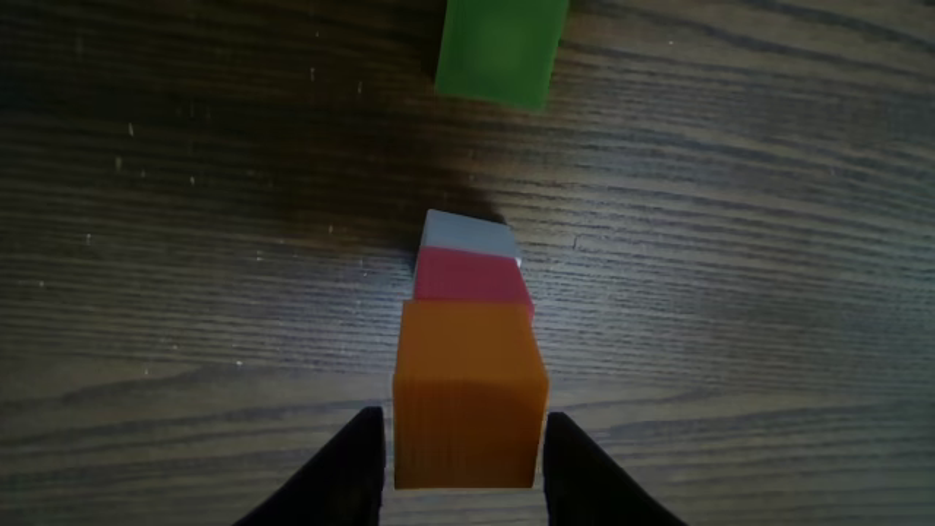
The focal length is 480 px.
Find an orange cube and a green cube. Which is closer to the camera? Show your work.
Orange cube: pixel (469, 380), depth: about 7.9 cm
Green cube: pixel (501, 37), depth: about 10.3 cm
Comparison: 7.9 < 10.3
Closer: orange cube
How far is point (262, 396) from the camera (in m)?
0.17
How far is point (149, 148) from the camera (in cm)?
13.3
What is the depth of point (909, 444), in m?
0.20
